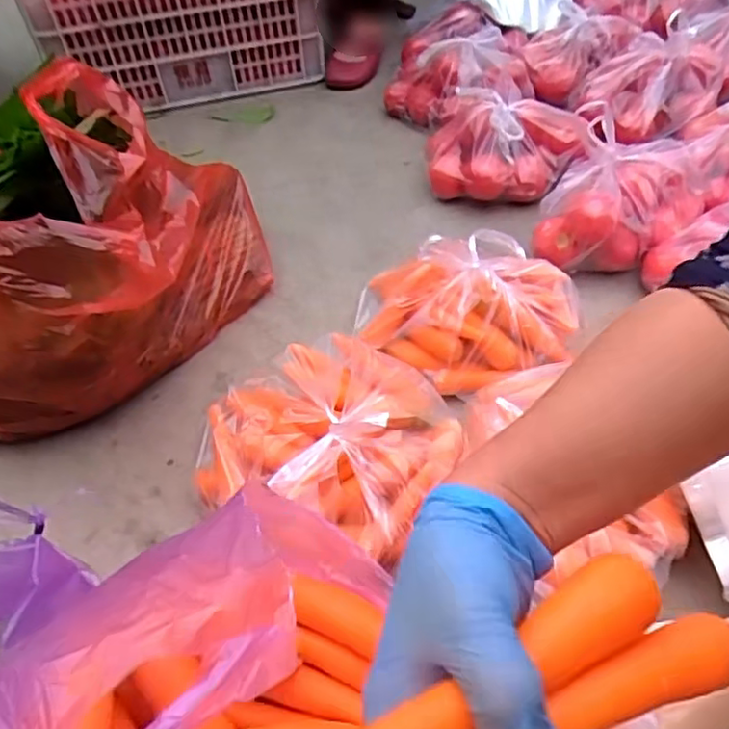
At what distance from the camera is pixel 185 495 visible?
2.260 ft

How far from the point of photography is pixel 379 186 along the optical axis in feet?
3.290

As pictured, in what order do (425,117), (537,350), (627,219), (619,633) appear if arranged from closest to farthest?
(619,633) → (537,350) → (627,219) → (425,117)

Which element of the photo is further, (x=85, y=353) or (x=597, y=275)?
(x=597, y=275)

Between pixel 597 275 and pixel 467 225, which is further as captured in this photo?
pixel 467 225

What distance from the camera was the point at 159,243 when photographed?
683mm

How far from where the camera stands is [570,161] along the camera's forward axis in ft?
2.993

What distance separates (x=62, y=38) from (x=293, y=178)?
50.0 cm

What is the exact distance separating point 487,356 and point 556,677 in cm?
51.5

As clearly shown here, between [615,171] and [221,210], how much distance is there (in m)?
0.541

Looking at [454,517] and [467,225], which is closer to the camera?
[454,517]

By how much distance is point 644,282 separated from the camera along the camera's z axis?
0.813m

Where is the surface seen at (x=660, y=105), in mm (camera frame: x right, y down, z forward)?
(462, -405, 951)

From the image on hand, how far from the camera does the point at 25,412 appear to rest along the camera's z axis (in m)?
0.648

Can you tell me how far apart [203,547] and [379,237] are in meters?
0.662

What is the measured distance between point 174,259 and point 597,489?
1.773 feet

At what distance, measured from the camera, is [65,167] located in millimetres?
654

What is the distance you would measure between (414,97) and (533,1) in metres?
0.305

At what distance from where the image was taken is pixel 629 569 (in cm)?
25.8

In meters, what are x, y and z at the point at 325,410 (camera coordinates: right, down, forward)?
(-0.038, 0.046, 0.631)

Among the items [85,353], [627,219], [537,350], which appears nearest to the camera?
[85,353]

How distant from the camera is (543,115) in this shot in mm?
902

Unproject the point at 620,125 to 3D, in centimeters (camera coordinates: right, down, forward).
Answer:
(40.2, -37.5, 95.9)
